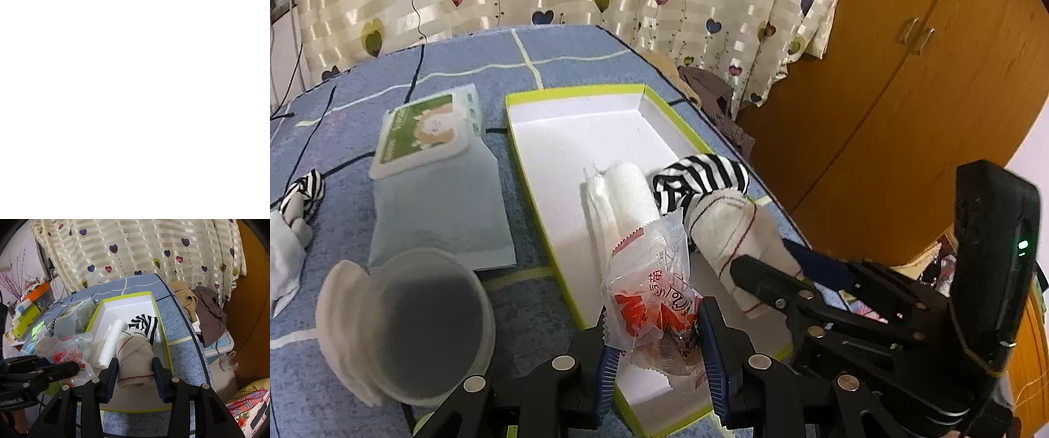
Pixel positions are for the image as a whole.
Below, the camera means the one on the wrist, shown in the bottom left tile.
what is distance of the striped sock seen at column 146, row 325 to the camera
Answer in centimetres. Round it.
approx. 17 cm
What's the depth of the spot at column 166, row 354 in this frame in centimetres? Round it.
approx. 14 cm
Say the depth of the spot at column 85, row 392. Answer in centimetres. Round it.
approx. 6 cm
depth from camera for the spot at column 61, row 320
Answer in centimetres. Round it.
approx. 20 cm
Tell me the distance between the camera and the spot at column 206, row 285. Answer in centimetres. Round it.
approx. 59 cm
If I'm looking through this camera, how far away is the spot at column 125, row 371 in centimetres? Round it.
approx. 11 cm
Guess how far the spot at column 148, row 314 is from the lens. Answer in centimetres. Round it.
approx. 26 cm
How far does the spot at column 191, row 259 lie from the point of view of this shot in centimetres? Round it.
approx. 49 cm
